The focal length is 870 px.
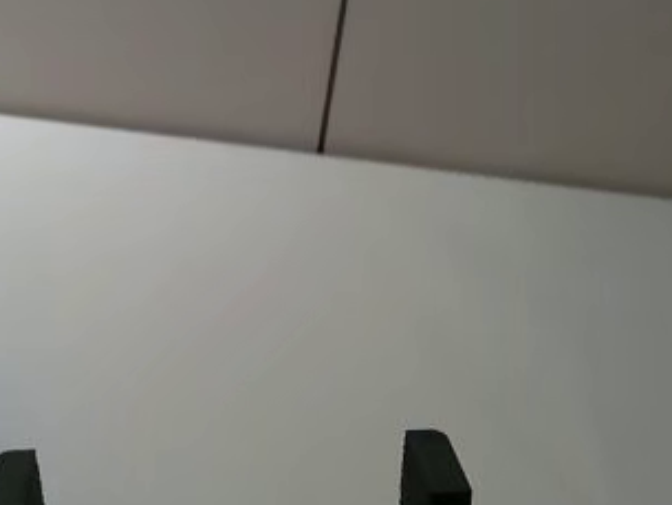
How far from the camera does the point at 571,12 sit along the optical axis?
1.736 feet

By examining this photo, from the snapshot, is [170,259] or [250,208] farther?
[250,208]

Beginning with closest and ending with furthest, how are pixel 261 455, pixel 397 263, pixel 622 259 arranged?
1. pixel 261 455
2. pixel 397 263
3. pixel 622 259

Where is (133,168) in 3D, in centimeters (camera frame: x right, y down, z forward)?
(-12.6, -5.2, 52.9)

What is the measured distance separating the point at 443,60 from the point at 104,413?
1.012 ft

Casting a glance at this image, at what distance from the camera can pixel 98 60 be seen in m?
0.550

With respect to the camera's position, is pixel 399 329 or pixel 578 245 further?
pixel 578 245

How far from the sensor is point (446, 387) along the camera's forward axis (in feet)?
1.376

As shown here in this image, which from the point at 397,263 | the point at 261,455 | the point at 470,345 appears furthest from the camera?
the point at 397,263

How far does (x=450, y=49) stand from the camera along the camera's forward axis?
21.44 inches

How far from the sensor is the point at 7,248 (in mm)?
447

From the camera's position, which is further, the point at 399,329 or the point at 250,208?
the point at 250,208

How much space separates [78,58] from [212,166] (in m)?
0.116

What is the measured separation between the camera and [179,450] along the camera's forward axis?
1.180 ft

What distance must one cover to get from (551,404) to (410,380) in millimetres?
65

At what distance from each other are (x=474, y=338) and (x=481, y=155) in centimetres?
17.3

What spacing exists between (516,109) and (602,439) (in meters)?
0.234

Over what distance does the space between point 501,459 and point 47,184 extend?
297 millimetres

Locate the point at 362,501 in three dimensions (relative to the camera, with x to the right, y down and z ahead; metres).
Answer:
(0.010, 0.100, 0.357)

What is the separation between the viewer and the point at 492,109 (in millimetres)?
566

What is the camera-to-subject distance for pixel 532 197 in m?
0.566

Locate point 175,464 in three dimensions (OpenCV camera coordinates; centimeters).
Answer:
(-6.7, 8.8, 35.4)

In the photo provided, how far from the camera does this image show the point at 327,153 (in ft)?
1.917
